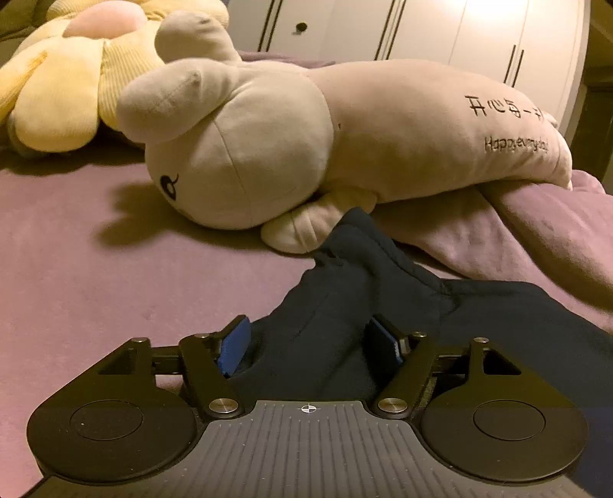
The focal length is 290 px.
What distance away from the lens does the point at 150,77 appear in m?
0.14

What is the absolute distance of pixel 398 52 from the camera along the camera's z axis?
1.36 metres

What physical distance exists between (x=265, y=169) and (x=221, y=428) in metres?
0.19

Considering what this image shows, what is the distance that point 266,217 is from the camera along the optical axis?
0.802ft

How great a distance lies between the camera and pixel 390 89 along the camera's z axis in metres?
0.21

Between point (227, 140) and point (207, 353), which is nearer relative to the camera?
point (207, 353)

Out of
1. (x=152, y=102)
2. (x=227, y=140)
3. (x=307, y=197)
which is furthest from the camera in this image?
(x=307, y=197)

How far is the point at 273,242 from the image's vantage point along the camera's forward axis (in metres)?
0.25

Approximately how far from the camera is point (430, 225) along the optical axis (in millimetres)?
283

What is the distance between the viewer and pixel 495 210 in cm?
27.7

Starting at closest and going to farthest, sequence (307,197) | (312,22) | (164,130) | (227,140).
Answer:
(164,130), (227,140), (307,197), (312,22)

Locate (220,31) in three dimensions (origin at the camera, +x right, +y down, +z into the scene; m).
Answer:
(-0.072, -0.184, 0.175)

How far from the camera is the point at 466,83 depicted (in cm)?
22.3

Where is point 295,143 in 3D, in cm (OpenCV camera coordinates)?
(-1.0, -8.3, 20.4)

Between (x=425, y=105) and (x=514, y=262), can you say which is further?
(x=514, y=262)

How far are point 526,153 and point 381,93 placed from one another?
0.621ft

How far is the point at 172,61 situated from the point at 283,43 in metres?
1.85

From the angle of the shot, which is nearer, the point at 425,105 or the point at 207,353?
the point at 207,353

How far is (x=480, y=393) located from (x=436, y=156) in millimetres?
219

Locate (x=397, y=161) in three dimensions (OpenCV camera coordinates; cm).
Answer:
(7.7, -8.0, 23.0)

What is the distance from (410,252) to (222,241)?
7.47 inches

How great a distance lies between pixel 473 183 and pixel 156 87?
305 millimetres

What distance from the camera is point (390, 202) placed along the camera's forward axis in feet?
0.94
